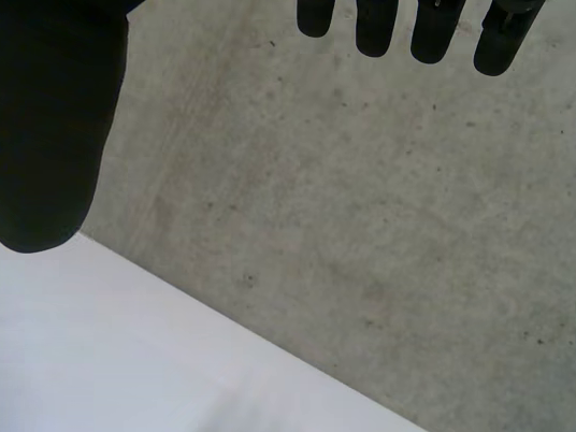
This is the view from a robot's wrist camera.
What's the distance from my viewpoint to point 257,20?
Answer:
65.1 centimetres
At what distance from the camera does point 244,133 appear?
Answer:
67.3 centimetres
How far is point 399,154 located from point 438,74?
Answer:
12.9 centimetres
